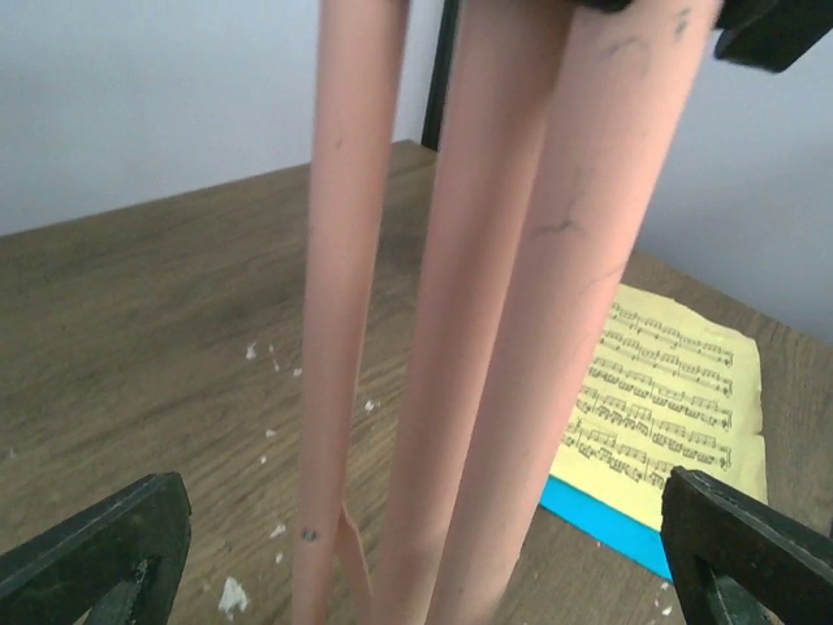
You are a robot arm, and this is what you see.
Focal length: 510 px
Q1. What lateral offset do the fingertips have to make up to be aligned with the yellow sheet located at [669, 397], in centimetres? Just the number. Use signs: + is right.
A1. 22.1

Q2. From the wrist camera, does the pink leg located at [560, 296] show up left or right of the gripper?
A2. right

Q3. For this frame, decide whether the end effector is aligned with the stand leg located at [362, 31] to within 4.4 cm. Answer yes or no.
A3. No

Q4. How far in front of the tool tip does the stand leg located at [362, 31] sit along the tool axis, ignoring sideways offset, in centimetres? Just the number.
A4. 1.3

